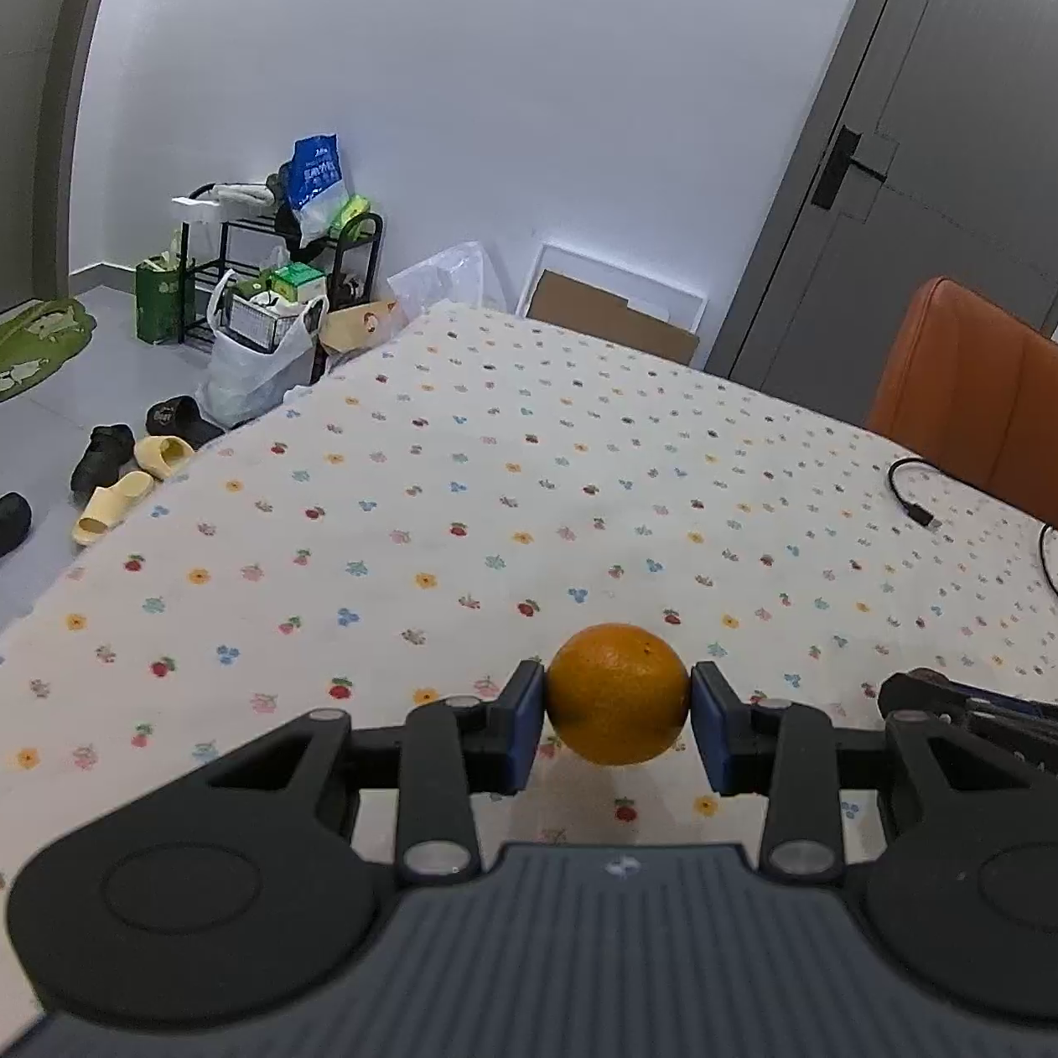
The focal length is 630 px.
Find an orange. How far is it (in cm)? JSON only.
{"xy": [615, 700], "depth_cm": 13.4}
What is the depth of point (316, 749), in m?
0.082
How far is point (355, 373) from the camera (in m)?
0.304
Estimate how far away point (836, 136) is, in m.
1.270
